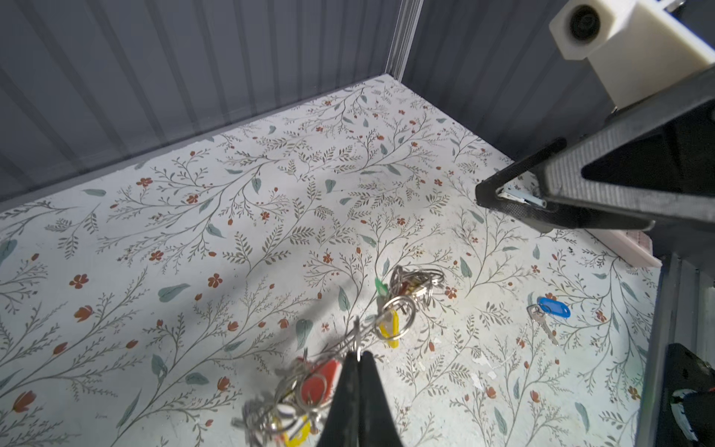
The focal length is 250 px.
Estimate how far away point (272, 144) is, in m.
0.462
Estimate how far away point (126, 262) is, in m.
0.306
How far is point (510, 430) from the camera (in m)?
0.279
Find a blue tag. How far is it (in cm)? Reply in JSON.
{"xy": [552, 306], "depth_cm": 37.1}
